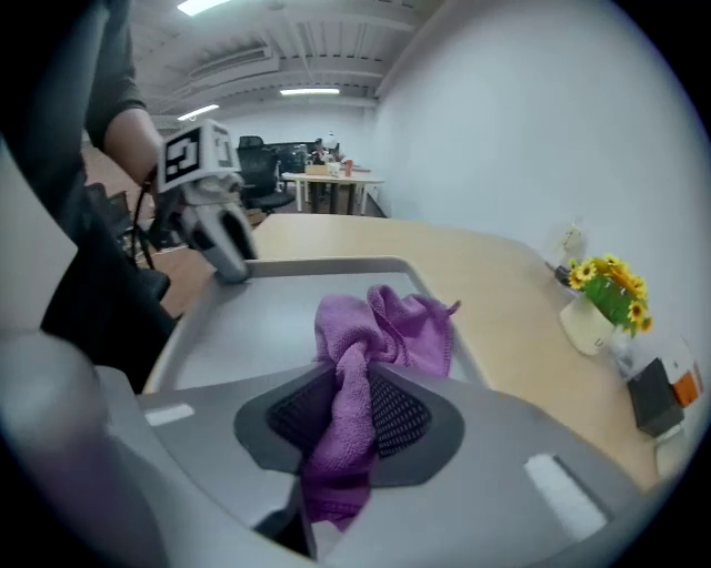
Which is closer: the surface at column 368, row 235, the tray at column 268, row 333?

the tray at column 268, row 333

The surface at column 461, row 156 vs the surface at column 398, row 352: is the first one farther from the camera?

yes

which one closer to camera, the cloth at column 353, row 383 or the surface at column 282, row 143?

the cloth at column 353, row 383

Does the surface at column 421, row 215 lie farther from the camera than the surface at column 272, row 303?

yes

